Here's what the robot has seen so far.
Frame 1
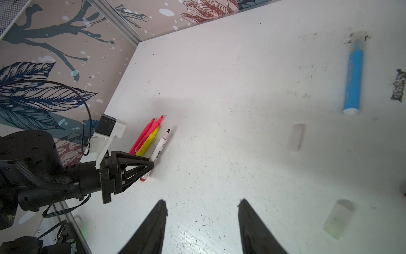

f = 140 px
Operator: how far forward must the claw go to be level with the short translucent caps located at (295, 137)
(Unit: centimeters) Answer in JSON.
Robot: {"value_cm": 13.4}
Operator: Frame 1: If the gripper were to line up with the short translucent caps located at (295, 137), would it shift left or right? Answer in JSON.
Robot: {"value": "right"}
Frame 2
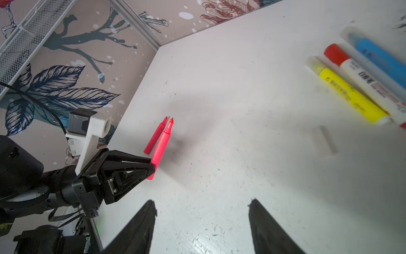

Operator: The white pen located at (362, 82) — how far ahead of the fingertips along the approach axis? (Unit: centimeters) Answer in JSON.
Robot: {"value_cm": 12.2}
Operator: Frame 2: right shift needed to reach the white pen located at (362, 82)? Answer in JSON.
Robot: {"value": true}
